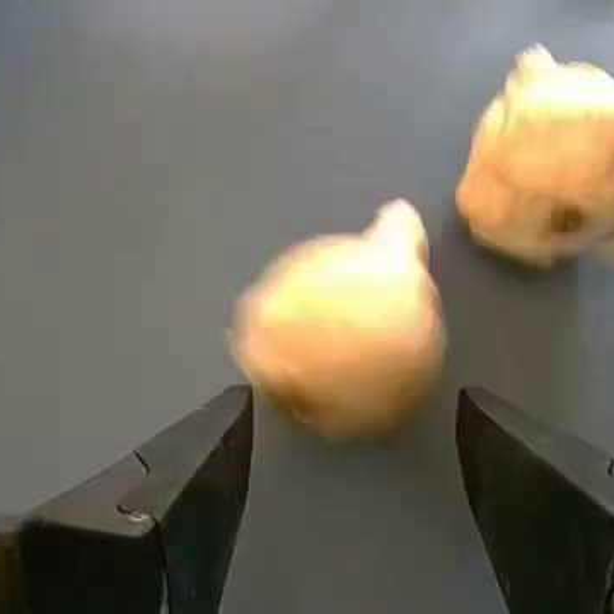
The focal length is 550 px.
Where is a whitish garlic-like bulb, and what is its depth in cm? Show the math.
Position in the image: (565, 185)
Opposite edges: (532, 263), (609, 75)
Size in the image = √((609 - 532)² + (263 - 75)²) = 203 px
Real size ≈ 4.3 cm
Depth = focal length × real size / size in the image = 550 × 4.3 / 203 = 11.7 cm
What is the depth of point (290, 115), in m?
0.168
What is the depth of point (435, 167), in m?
0.159
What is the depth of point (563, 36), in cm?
18.3
